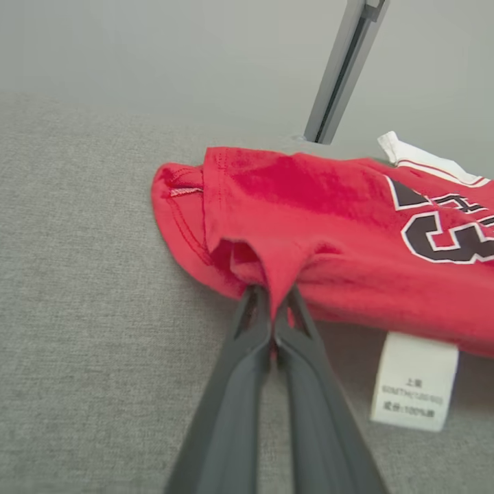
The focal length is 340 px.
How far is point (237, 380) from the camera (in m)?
0.067
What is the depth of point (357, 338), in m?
0.193
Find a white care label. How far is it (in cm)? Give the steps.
Pixel: (415, 381)
Edge pixels: (405, 427), (423, 339)
Apparent size = √((423 - 405)² + (427 - 339)²) = 90 px
Real size ≈ 3.1 cm
Distance from the camera = focal length × real size / apparent size = 340 × 3.1 / 90 = 11.7 cm
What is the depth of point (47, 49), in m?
0.553
